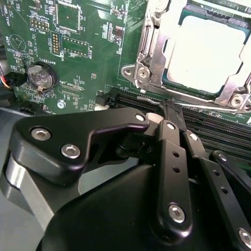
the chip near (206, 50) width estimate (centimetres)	4.4
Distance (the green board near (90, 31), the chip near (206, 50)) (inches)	3.1
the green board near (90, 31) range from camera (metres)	0.139
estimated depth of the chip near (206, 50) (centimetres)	12.8
